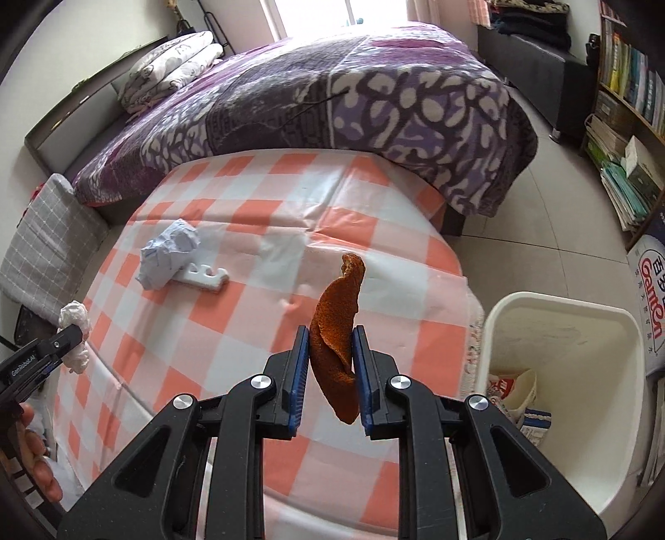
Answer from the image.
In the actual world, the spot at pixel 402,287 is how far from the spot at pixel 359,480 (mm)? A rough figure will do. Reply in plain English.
Close to 159 millimeters.
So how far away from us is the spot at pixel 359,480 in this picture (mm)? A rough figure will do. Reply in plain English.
138 millimeters.
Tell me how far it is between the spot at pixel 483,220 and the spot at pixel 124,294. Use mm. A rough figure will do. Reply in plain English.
It comes to 744 millimeters.
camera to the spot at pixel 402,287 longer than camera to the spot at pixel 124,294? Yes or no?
no
